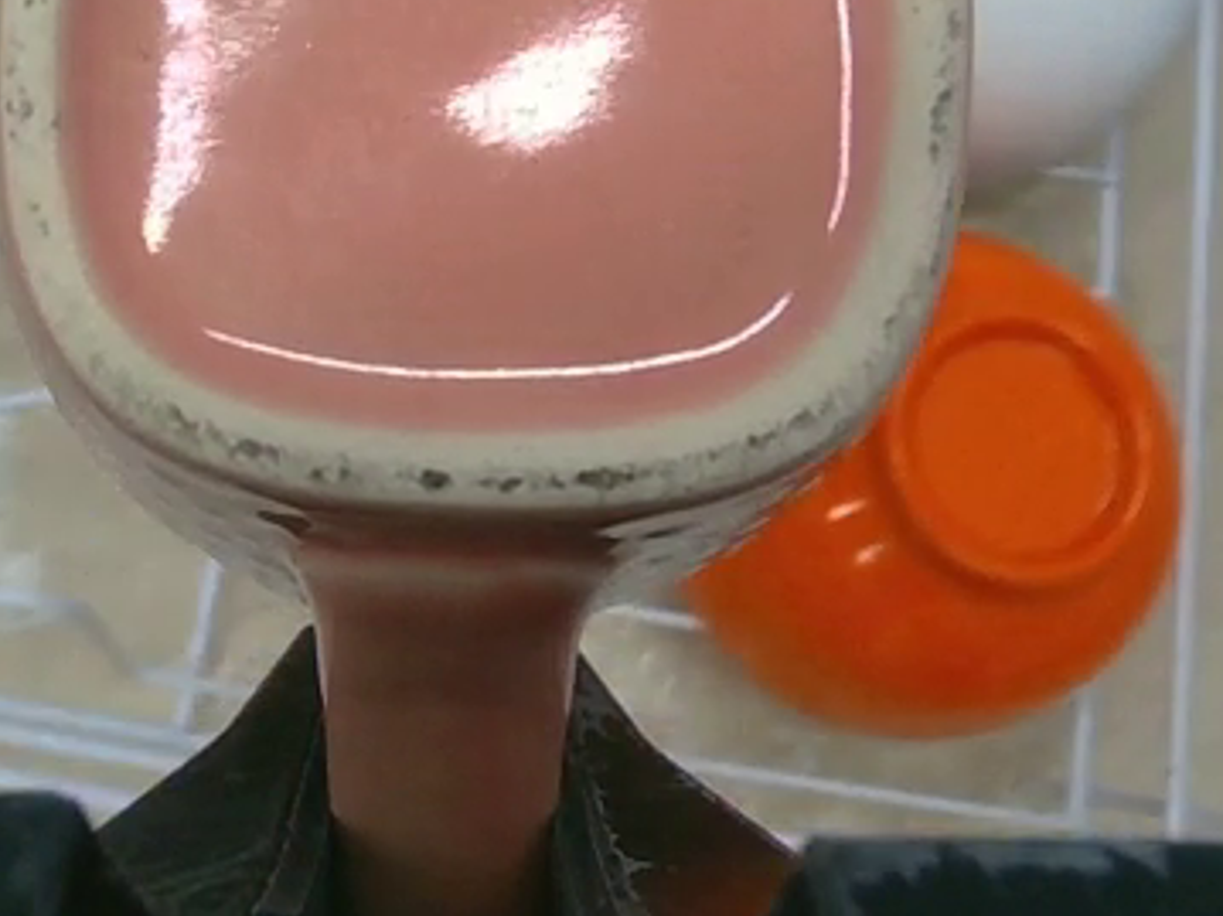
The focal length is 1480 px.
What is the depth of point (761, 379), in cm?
7.2
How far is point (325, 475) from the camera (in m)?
0.071
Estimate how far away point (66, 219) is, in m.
0.074
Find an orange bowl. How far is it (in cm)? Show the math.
Pixel: (938, 587)
Endpoints: (824, 717), (1126, 335)
Span in pixels = √((1126 - 824)² + (717 - 335)²) = 487 px
True span ≈ 9.4 cm
Distance = focal length × true span / span in pixels = 1480 × 9.4 / 487 = 28.6 cm
